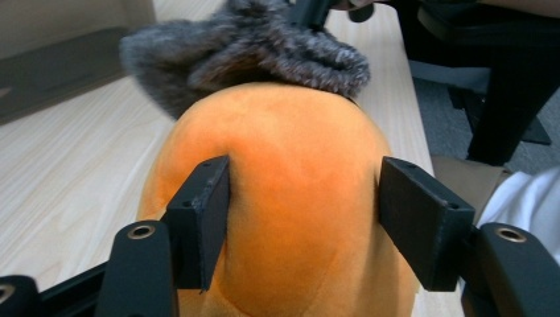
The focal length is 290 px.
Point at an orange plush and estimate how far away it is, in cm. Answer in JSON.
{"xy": [312, 262], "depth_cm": 9.0}
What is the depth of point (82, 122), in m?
0.252
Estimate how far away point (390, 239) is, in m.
0.100
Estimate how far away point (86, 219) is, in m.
0.190
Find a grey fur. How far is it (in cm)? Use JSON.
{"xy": [188, 58], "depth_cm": 13.9}
